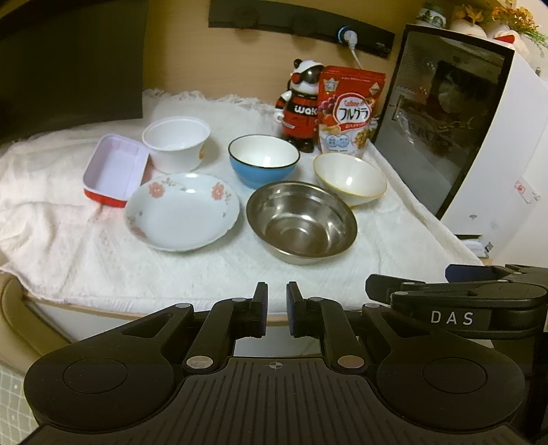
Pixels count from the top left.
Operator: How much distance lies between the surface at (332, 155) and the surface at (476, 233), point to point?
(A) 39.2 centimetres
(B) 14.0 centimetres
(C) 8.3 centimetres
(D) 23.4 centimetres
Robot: A
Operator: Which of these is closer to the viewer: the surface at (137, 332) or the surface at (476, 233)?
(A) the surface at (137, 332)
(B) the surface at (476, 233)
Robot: A
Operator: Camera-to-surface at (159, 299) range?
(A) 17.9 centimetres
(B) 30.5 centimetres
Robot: B
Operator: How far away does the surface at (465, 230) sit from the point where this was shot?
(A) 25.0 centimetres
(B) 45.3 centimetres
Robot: B
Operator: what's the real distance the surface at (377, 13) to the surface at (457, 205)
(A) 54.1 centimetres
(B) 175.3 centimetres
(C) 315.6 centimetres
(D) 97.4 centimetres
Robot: A
